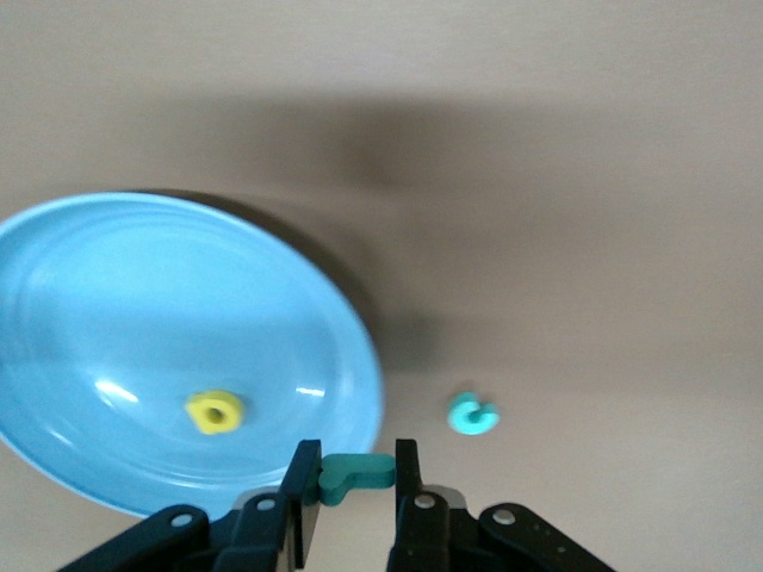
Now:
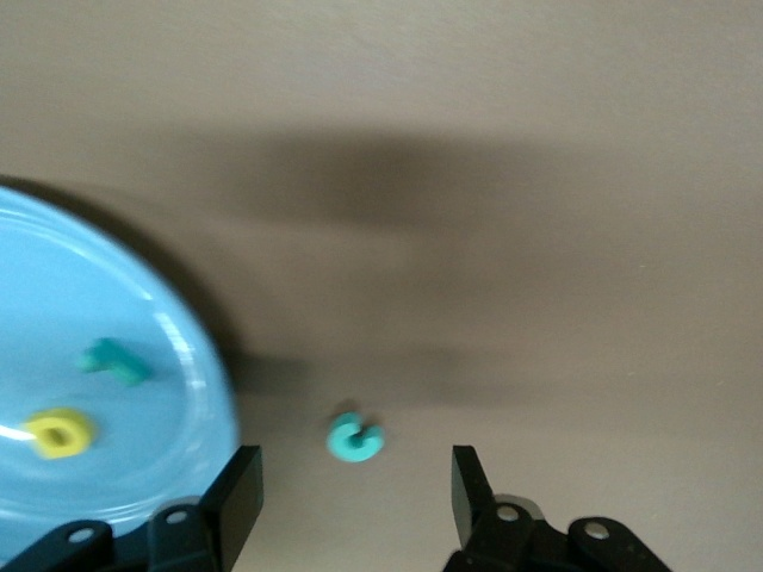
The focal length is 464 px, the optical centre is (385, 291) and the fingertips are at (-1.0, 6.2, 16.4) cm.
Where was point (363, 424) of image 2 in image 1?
[480, 402]
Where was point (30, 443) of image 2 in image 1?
[191, 421]
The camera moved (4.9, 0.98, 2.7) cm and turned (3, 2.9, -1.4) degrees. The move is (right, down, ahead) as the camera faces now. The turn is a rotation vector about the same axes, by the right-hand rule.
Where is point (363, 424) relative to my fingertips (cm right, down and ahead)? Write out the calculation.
Match in image 1: (480, 402)
Lens distortion: small
Corrected for the turn = (480, 402) rotated by (-3, -2.9, 1.4) degrees = (454, 429)
Parallax in x = 454 − 363 = 91 px
Pixels from centre = 454 − 385 = 69 px
Depth = (focal length × move right − pixels from centre × move ahead) ÷ parallax = (464 × 4.9 − 69 × 2.7) ÷ 91 = (2273.6 − 186.3) ÷ 91 = 2087.3 ÷ 91 = 22.9 cm
Right of the camera = (x − centre x) × depth ÷ focal length = (363 − 385) × 22.9 ÷ 464 = -1.1 cm
Down from the camera = (y − centre y) × depth ÷ focal length = (424 − 291) × 22.9 ÷ 464 = 6.6 cm
From the fingertips = (right, down, depth) − fingertips = (-1.1, 6.6, 22.9) − (-1.0, 6.2, 16.4) = (-0.1, 0.4, 6.5) cm
Between the fingers? no
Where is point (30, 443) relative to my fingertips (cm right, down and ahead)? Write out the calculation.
Match in image 1: (191, 421)
Lens distortion: small
Corrected for the turn = (191, 421) rotated by (-3, -2.9, 1.4) degrees = (156, 446)
Parallax in x = 156 − 30 = 126 px
Pixels from centre = 156 − 385 = -229 px
Depth = (focal length × move right − pixels from centre × move ahead) ÷ parallax = (464 × 4.9 − (-229) × 2.7) ÷ 126 = (2273.6 − (-618.3)) ÷ 126 = 2891.9 ÷ 126 = 23.0 cm
Right of the camera ≈ -17.8 cm
Down from the camera ≈ 7.6 cm
From the fingertips = (right, down, depth) − fingertips = (-17.8, 7.6, 23.0) − (-1.0, 6.2, 16.4) = (-16.8, 1.4, 6.6) cm
Between the fingers? no
